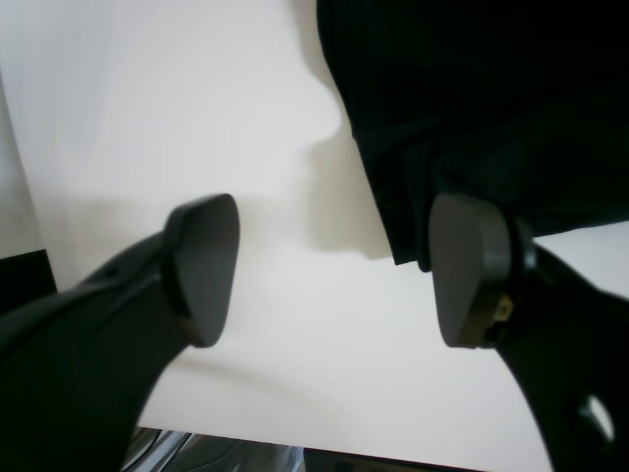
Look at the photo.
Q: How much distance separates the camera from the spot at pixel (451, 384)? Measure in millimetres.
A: Around 203 millimetres
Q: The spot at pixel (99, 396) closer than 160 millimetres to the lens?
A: Yes
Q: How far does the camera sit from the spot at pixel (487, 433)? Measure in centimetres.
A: Around 20.0 centimetres
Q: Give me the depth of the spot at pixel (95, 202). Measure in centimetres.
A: Around 27.8 centimetres
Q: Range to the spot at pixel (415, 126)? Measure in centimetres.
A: Around 17.5 centimetres
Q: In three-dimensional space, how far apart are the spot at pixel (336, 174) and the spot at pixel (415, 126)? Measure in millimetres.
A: Around 51 millimetres
